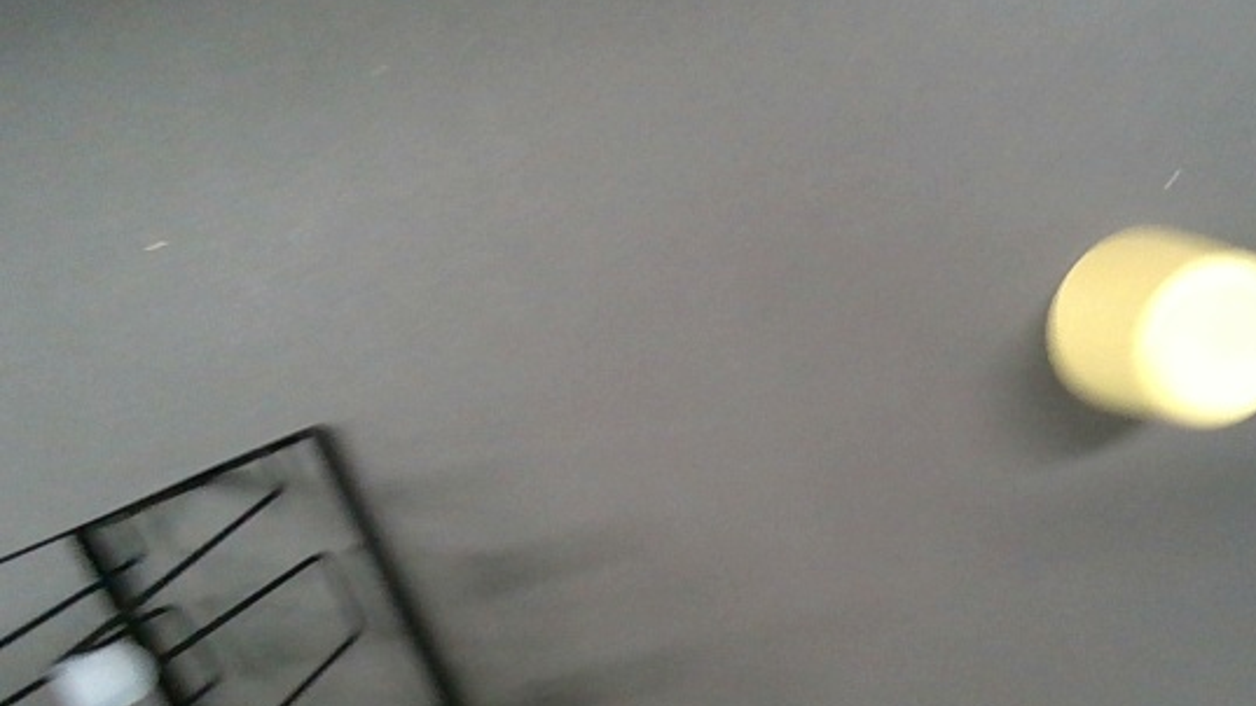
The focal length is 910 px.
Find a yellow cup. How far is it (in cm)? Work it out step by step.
Location: (1177, 326)
Edges: (1155, 417), (1200, 238)
Size in pixels = √((1200 - 1155)² + (417 - 238)²) = 185 px
True size ≈ 6.7 cm
Depth = focal length × true size / size in pixels = 910 × 6.7 / 185 = 33.0 cm
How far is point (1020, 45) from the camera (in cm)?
36.9
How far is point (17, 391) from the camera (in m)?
0.417
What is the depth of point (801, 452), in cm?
40.8
